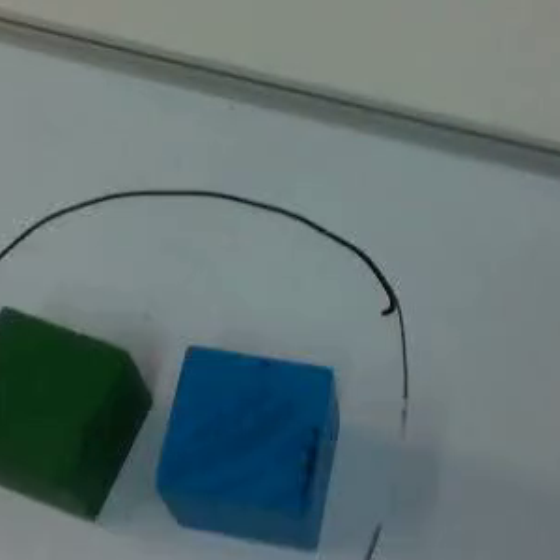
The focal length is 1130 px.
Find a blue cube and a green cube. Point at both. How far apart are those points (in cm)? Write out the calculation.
Blue cube: at (247, 445), depth: about 35.4 cm
Green cube: at (43, 411), depth: about 36.8 cm
Offset across the image: about 6.6 cm
Depth offset = 36.8 - 35.4 = 1.4 cm
Total distance = sqrt(offset across the image^2 + depth offset^2) = sqrt(6.6^2 + 1.4^2) = 6.7 cm
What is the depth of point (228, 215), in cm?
45.4
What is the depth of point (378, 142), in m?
0.464
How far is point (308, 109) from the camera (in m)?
0.475
